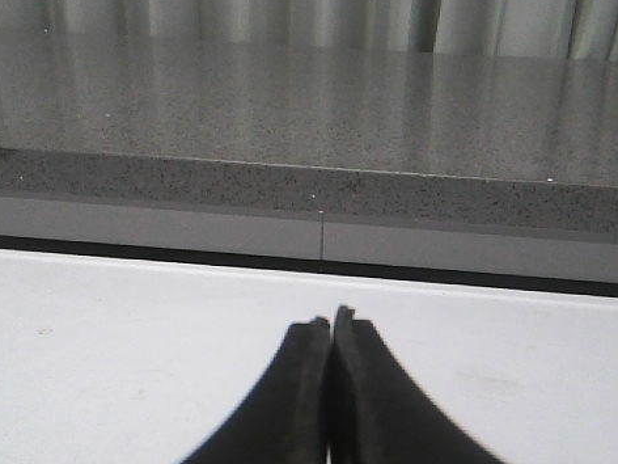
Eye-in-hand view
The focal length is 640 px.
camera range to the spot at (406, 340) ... 46 centimeters
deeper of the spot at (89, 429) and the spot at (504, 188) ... The spot at (504, 188)
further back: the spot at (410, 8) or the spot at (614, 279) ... The spot at (410, 8)
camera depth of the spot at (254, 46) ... 106 centimeters
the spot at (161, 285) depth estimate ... 53 centimeters
